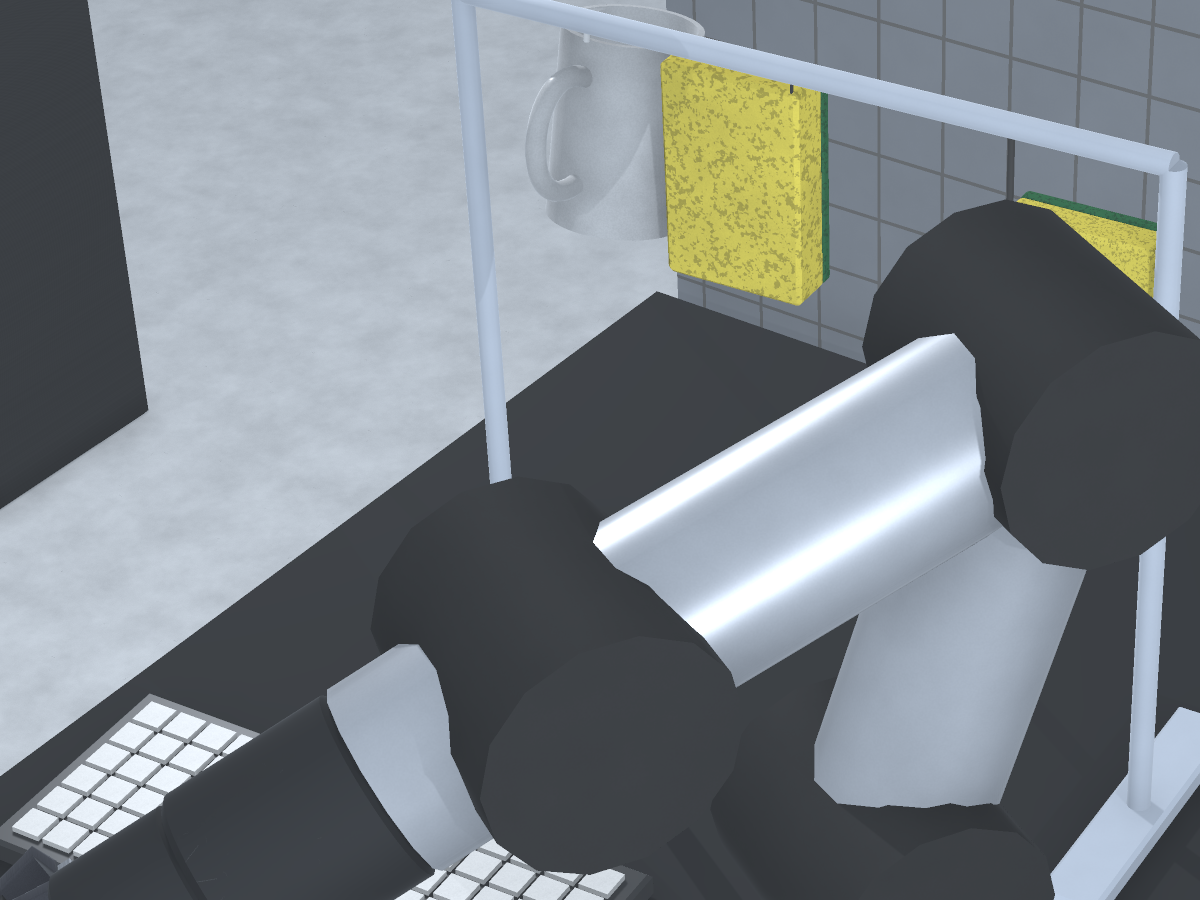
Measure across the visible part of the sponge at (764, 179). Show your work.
Actual span ~ 7.8 cm
Opposite edges: (665, 181), (828, 178)
Span in the image = sqrt((828 - 665)**2 + (181 - 178)**2) = 163 px
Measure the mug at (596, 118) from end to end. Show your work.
Actual span ~ 9.7 cm
Opposite edges: (595, 236), (598, 37)
Span in the image = sqrt((598 - 595)**2 + (236 - 37)**2) = 199 px
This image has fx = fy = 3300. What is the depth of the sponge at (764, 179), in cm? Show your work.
Distance = focal length * actual span / span in the image = 3300 * 7.8 / 163 = 157.9 cm
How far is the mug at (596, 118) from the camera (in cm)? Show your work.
Distance = focal length * actual span / span in the image = 3300 * 9.7 / 199 = 160.9 cm
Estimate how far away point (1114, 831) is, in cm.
157.2
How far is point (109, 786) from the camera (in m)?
1.628
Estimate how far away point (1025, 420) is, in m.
1.137
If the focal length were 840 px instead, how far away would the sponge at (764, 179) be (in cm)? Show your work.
Distance = focal length * actual span / span in the image = 840 * 7.8 / 163 = 40.2 cm
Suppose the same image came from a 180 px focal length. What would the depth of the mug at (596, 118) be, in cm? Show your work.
Distance = focal length * actual span / span in the image = 180 * 9.7 / 199 = 8.8 cm
